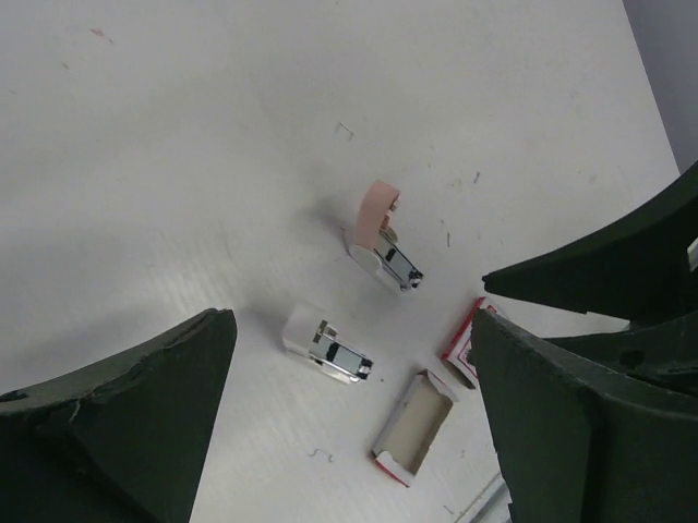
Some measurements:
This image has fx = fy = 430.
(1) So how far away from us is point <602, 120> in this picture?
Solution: 49.3 centimeters
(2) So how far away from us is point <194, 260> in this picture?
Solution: 25.5 centimeters
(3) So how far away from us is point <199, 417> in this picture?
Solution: 11.9 centimeters
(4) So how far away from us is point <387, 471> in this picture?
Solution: 30.0 centimeters
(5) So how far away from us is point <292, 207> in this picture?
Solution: 29.0 centimeters
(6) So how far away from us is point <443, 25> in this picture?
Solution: 37.8 centimeters
